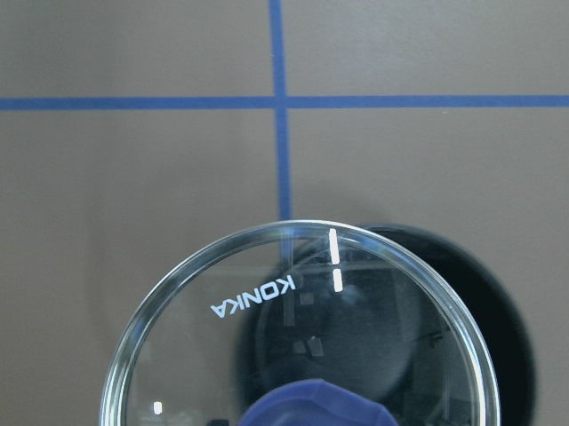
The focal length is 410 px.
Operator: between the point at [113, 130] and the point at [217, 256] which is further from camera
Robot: The point at [113, 130].
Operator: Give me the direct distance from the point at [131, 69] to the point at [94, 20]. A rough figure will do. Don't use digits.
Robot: Five centimetres.
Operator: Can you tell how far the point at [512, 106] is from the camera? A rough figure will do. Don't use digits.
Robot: Thirty-four centimetres.
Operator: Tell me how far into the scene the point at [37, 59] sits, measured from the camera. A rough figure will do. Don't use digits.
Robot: Thirty-two centimetres.
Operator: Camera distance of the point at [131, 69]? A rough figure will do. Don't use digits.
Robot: Thirty-three centimetres.
